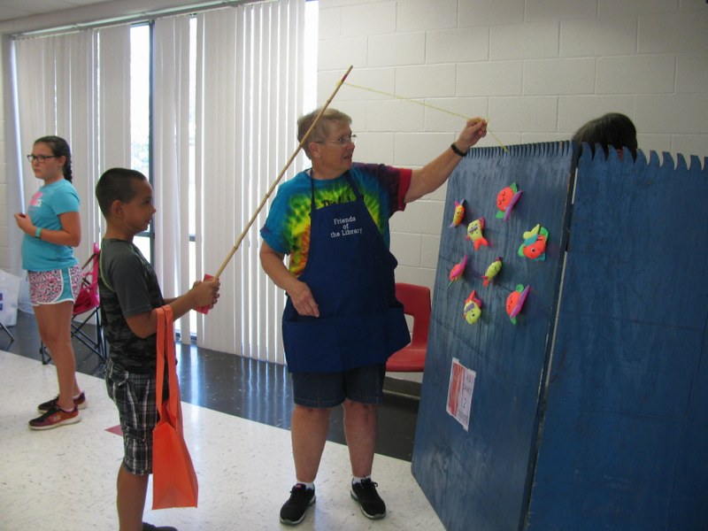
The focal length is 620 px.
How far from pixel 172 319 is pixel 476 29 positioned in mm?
2367

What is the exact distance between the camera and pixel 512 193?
1868mm

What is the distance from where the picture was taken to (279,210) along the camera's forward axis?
205 centimetres

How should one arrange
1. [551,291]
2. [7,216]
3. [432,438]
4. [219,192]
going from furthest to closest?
[7,216] → [219,192] → [432,438] → [551,291]

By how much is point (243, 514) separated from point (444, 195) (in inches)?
79.2

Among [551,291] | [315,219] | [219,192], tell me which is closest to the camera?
[551,291]

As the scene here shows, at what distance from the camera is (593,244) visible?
1.58 meters

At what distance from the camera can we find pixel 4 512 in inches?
89.4

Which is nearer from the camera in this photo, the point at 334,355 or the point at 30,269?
the point at 334,355

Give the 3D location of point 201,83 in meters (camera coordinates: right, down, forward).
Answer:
(-1.06, -1.26, 4.28)

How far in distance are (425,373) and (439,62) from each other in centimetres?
179

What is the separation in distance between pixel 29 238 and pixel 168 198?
1.60 m

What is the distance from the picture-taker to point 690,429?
158cm

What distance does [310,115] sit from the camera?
2.07m

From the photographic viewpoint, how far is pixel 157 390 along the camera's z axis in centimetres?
179

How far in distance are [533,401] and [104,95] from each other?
438 cm

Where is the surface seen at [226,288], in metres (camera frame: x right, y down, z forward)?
(-0.90, 0.16, 4.32)

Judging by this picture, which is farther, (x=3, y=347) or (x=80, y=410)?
(x=3, y=347)

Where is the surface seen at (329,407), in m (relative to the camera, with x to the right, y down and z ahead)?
(-0.08, 0.50, 2.15)

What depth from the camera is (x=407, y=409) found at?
3.38m

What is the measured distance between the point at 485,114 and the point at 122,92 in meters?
2.94

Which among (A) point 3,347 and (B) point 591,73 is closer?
(B) point 591,73

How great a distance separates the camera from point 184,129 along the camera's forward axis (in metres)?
4.43
